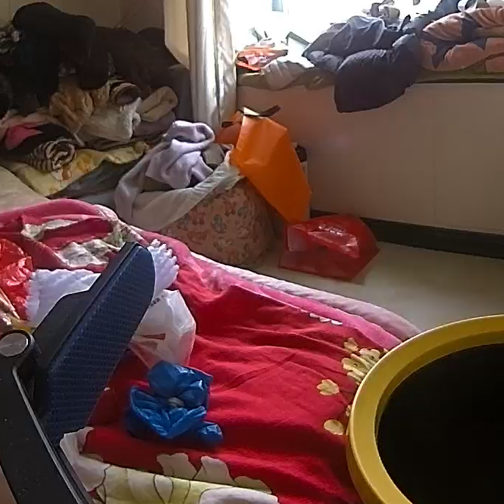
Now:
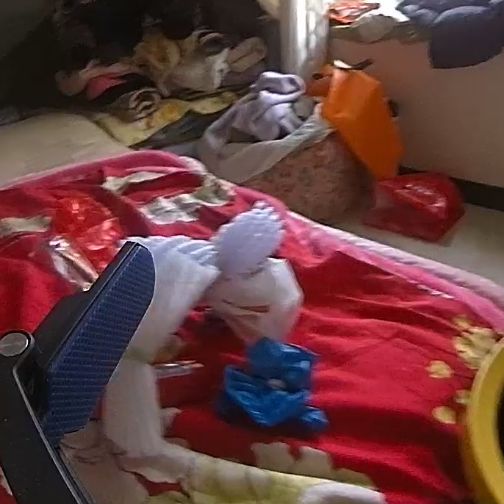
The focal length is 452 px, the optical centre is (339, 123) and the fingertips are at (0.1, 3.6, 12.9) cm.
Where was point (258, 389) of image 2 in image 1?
[160, 406]
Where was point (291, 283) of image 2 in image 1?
[184, 312]
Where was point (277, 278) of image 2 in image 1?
[171, 308]
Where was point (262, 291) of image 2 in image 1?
[159, 320]
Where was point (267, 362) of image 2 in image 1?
[166, 383]
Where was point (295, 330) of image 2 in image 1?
[193, 356]
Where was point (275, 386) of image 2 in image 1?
[175, 404]
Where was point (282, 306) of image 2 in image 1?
[177, 333]
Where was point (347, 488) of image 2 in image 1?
[243, 492]
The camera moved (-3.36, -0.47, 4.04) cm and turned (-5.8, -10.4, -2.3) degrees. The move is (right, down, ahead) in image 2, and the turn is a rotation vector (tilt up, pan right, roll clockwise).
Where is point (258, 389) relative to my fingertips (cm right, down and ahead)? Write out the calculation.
Same point in image 1: (160, 406)
Lens distortion: too large to triangulate
Depth ≈ 26.5 cm
Right of the camera ≈ -5.5 cm
Down from the camera ≈ 18.1 cm
From the fingertips = (right, down, depth) - fingertips = (-5.5, 18.1, 26.5) - (0.1, 3.6, 12.9) = (-5.6, 14.5, 13.6) cm
Between the fingers? no
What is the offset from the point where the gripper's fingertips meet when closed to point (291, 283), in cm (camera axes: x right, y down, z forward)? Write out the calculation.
Same point in image 1: (184, 312)
Lens distortion: too large to triangulate
Depth ≈ 34.0 cm
Right of the camera ≈ -3.8 cm
Down from the camera ≈ 12.6 cm
From the fingertips = (right, down, depth) - fingertips = (-3.8, 12.6, 34.0) - (0.1, 3.6, 12.9) = (-3.9, 9.0, 21.1) cm
Between the fingers? no
